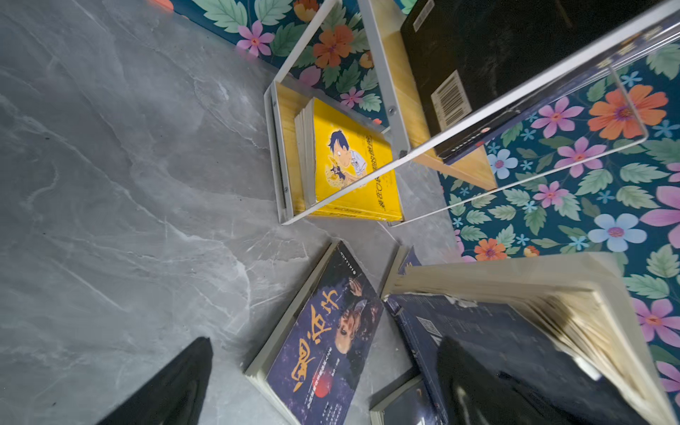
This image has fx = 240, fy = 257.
The yellow book at (343, 151) lies ahead of the gripper tips, along the gripper axis, by 0.309 m.
The black wolf-eye book at (480, 46) lies ahead of the gripper tips, along the gripper axis, by 0.157 m.
For the fingers to point right at the black wolf-eye book at (480, 46), the wrist-cam view says move up.
Horizontally, the black wolf-eye book at (480, 46) is offset from the gripper to the right.
